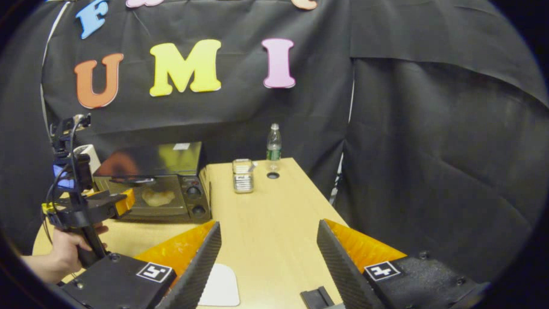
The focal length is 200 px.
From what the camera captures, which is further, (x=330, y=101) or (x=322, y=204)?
(x=330, y=101)

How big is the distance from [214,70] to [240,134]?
0.40 metres

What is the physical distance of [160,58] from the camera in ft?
2.29

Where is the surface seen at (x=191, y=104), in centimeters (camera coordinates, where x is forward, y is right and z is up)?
(84.8, -39.9, 27.5)

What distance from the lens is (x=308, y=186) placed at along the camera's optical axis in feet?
2.34

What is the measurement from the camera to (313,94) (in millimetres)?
1014

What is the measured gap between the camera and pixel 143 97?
73.6 cm

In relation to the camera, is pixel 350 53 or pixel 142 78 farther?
pixel 350 53

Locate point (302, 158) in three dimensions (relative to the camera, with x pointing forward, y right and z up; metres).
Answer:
(1.140, 0.165, -0.025)

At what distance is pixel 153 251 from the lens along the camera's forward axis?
0.271ft

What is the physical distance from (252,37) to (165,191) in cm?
88.2

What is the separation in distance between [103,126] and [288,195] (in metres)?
0.95

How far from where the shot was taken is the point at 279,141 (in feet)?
2.67

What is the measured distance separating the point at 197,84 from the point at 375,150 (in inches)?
38.79

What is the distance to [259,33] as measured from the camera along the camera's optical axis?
801 mm

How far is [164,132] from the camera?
0.84 metres

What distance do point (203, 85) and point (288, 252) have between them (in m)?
0.86

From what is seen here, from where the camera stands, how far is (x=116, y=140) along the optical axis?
0.72 meters

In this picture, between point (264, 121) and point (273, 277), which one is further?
point (264, 121)

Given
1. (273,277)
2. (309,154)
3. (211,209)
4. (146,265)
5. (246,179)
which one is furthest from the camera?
(309,154)

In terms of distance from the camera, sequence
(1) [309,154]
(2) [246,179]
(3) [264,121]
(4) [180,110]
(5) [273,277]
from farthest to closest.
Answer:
(1) [309,154] > (3) [264,121] > (4) [180,110] > (2) [246,179] > (5) [273,277]

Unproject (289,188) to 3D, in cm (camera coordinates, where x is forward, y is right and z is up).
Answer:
(69.9, 5.6, -14.3)

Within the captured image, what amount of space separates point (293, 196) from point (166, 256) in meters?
0.60
